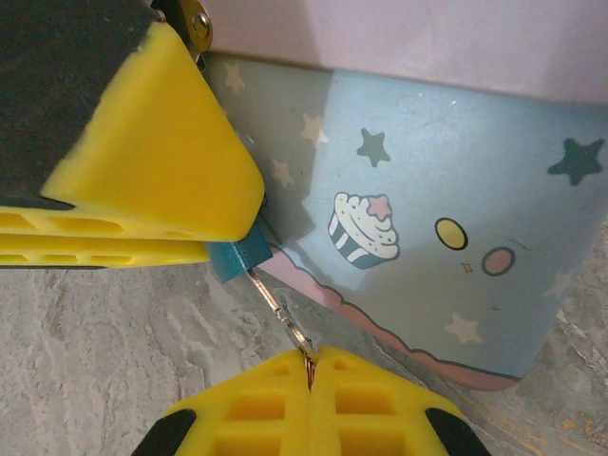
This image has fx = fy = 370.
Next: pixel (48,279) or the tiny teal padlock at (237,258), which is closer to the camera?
the tiny teal padlock at (237,258)
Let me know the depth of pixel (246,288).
0.172 m
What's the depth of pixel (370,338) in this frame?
0.143 m
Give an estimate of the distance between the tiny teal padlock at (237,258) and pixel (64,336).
0.152 m
